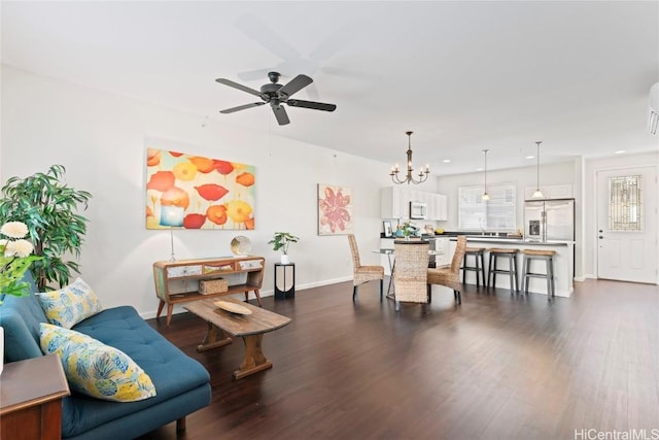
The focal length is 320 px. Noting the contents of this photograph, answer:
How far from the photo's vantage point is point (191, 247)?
4453 mm

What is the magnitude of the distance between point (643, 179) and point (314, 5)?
26.2 ft

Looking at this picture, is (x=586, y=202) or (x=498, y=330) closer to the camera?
(x=498, y=330)

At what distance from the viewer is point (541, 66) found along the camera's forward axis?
9.96 ft

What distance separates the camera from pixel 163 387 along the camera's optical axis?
1.63 meters

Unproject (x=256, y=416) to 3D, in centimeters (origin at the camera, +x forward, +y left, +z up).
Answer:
(203, 46, -125)

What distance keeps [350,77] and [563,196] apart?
6902 millimetres

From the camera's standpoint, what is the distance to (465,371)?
8.60ft

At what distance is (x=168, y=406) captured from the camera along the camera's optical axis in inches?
64.4

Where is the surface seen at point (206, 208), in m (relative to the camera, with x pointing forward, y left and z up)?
(4.59, 1.76, 0.16)

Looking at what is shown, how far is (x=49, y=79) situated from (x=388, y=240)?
6401mm

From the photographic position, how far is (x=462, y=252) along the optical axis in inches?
192

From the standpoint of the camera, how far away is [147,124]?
409 centimetres

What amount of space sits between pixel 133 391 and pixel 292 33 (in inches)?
102

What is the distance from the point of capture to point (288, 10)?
7.49ft

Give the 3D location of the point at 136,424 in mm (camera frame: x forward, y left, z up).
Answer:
(1529, 921, -973)

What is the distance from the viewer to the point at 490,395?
7.41 ft

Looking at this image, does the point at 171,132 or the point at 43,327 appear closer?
the point at 43,327

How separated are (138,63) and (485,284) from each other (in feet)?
20.8

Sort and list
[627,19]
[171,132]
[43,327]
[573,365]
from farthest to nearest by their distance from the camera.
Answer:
[171,132] > [573,365] > [627,19] > [43,327]

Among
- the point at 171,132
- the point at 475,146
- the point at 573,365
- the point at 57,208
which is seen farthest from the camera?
the point at 475,146

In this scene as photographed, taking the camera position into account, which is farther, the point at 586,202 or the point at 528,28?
the point at 586,202

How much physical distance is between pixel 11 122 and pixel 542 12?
15.7ft
